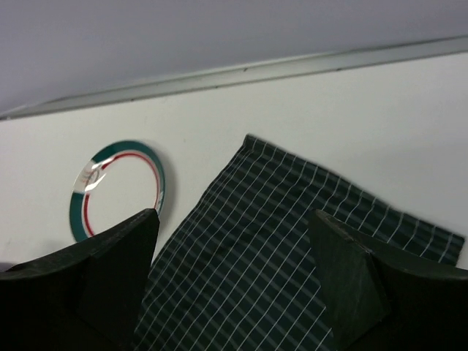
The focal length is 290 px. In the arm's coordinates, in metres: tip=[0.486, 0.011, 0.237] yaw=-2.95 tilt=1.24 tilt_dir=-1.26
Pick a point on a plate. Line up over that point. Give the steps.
Plate: pixel (121, 182)
Going straight down, the gripper lands at: (298, 253)
Error right in the image ~ -0.295 m
Error up in the image ~ 0.129 m
Image right, in the arm's axes = (cos(yaw), sin(yaw)) = (cos(-2.95), sin(-2.95)) = (-0.982, -0.190)
Image up, in the arm's axes = (-sin(yaw), cos(yaw)) = (0.190, -0.982)
Move = error right * image right + error up * image up = -0.295 * (-0.982, -0.190) + 0.129 * (0.190, -0.982) = (0.314, -0.071) m
Target = tip + move = (0.486, 0.011) + (0.314, -0.071) = (0.800, -0.060) m
Distance to move = sqrt(0.314**2 + (-0.071)**2) = 0.322 m
Lined up already (within 0.02 m)? 0.322 >= 0.02, so no
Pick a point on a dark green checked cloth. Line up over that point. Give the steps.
Dark green checked cloth: pixel (232, 285)
Going straight down, the gripper lands at: (298, 253)
Error right in the image ~ -0.086 m
Error up in the image ~ -0.036 m
Image right, in the arm's axes = (cos(yaw), sin(yaw)) = (cos(-2.95), sin(-2.95)) = (-0.982, -0.190)
Image up, in the arm's axes = (-sin(yaw), cos(yaw)) = (0.190, -0.982)
Move = error right * image right + error up * image up = -0.086 * (-0.982, -0.190) + (-0.036) * (0.190, -0.982) = (0.078, 0.052) m
Target = tip + move = (0.486, 0.011) + (0.078, 0.052) = (0.564, 0.063) m
Distance to move = sqrt(0.078**2 + 0.052**2) = 0.094 m
Lined up already (within 0.02 m)? 0.094 >= 0.02, so no
